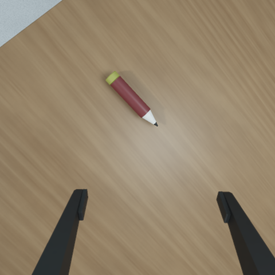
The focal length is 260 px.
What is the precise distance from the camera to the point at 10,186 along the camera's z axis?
30.3cm

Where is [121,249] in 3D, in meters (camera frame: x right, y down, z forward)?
(-0.021, 0.146, 0.339)

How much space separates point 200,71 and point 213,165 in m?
0.133

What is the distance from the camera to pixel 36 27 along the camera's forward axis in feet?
1.011

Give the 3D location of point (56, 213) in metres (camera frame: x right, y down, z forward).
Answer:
(-0.100, 0.095, 0.317)

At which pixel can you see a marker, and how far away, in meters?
[130,97], 0.322 meters

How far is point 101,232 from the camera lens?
332 millimetres

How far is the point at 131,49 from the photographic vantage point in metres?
0.338

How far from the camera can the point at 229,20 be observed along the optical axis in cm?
37.4

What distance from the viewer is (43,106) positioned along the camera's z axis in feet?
1.023

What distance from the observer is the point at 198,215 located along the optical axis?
36.6cm

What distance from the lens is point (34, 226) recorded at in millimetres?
311
